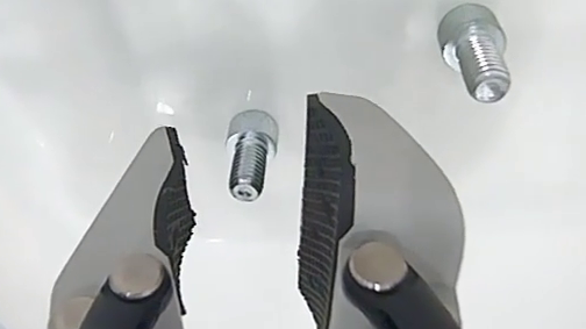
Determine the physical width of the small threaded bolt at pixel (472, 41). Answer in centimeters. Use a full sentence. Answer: The small threaded bolt at pixel (472, 41) is approximately 1.2 centimeters in width.
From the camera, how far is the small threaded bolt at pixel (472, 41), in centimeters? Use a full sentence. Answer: Seen from the camera, the small threaded bolt at pixel (472, 41) lies at a depth of 10.5 centimeters.
